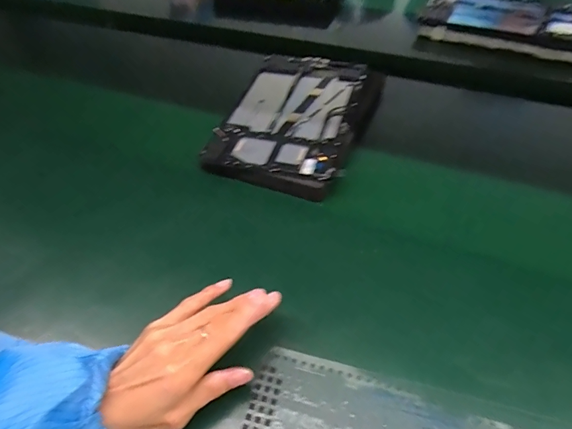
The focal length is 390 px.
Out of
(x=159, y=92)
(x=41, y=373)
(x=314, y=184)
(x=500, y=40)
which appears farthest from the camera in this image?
(x=159, y=92)

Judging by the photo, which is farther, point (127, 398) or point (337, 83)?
point (337, 83)

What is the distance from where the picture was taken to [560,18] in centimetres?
60.4

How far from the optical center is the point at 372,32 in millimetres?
1037

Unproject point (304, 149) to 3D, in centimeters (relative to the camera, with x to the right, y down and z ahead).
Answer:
(2.1, -7.3, 43.5)

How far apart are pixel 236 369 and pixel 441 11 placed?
65.9 centimetres

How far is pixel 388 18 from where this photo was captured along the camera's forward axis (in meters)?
1.020

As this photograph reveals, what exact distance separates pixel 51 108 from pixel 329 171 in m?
0.470

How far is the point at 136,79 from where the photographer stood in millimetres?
797

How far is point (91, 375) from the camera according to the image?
0.237 m

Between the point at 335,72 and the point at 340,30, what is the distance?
0.561 meters

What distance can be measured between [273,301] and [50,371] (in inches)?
5.69

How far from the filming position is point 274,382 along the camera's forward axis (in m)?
0.290

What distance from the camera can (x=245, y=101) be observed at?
19.92 inches

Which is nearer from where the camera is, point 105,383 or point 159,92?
point 105,383

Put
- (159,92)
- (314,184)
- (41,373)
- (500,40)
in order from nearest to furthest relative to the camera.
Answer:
(41,373)
(314,184)
(500,40)
(159,92)

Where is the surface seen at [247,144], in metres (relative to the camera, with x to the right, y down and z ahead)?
(-0.044, -0.080, 0.446)

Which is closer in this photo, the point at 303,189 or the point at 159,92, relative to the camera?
the point at 303,189

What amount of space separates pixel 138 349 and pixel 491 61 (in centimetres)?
66.3

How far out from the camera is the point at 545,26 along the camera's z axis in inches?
23.62

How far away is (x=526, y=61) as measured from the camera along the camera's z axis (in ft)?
2.017

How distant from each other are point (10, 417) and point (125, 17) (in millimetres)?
642

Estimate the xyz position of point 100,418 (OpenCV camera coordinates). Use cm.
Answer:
(-11.4, 12.5, 23.9)
